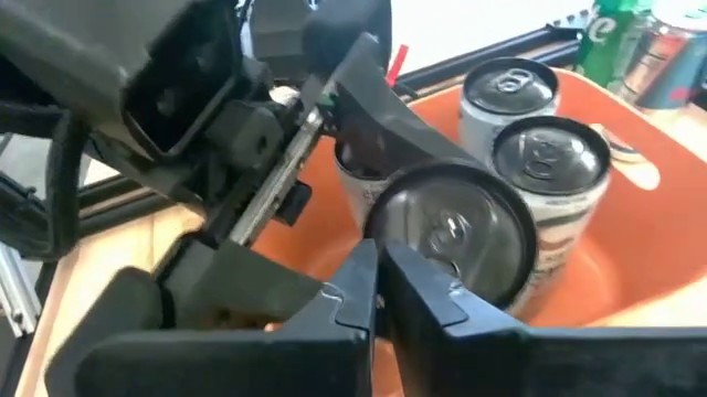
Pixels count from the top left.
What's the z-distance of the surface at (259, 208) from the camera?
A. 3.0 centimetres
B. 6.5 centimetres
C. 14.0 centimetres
C
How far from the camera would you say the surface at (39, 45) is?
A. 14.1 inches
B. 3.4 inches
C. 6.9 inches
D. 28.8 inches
B
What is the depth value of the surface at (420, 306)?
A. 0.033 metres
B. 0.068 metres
B
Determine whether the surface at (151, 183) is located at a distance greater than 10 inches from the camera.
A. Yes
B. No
B
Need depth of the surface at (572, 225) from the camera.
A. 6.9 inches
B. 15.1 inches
A
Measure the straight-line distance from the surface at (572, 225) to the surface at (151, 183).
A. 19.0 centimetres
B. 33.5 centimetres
A
